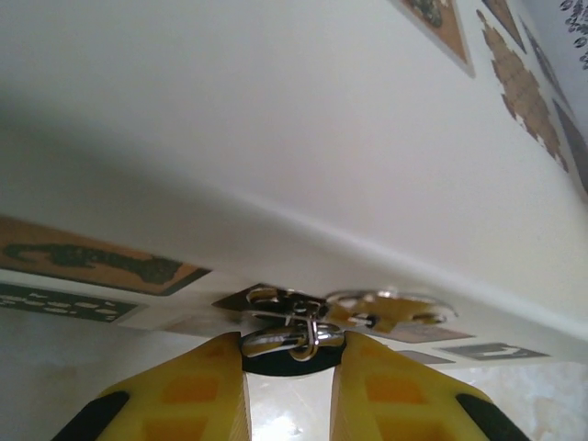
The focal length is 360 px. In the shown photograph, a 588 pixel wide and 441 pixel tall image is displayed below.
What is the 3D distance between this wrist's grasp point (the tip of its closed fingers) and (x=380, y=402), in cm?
3.6

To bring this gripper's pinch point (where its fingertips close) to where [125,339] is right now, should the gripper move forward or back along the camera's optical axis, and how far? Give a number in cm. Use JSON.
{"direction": "forward", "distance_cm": 1.9}

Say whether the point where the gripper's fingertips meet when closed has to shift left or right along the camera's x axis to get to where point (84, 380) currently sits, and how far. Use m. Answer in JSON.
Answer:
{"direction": "left", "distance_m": 0.060}

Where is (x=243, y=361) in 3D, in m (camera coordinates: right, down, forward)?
(-0.010, 0.030, 0.079)

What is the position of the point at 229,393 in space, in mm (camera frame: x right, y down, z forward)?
(-10, 30, 64)

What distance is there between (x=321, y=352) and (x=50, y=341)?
77mm

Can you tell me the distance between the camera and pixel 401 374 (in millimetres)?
72

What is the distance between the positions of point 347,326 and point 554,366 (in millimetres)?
320

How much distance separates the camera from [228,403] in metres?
0.06

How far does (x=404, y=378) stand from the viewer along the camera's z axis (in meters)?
0.07

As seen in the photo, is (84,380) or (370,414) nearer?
(370,414)

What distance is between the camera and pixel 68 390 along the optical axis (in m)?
0.10

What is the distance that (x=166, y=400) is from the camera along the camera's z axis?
6.4 cm

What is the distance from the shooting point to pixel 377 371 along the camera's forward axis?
0.237 ft

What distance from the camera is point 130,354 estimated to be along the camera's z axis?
113mm

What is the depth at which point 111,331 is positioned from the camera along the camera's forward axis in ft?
0.36

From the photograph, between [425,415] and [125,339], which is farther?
[125,339]

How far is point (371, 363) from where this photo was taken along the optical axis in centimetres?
7.5

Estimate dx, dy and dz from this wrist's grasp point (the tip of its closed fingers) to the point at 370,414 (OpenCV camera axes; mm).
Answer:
(12, -4, -36)

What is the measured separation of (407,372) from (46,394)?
96mm

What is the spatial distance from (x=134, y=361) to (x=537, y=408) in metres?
0.29

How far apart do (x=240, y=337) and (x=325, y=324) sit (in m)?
0.02

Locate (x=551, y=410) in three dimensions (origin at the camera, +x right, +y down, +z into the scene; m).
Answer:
(0.205, 0.145, 0.278)

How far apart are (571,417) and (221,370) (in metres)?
0.36
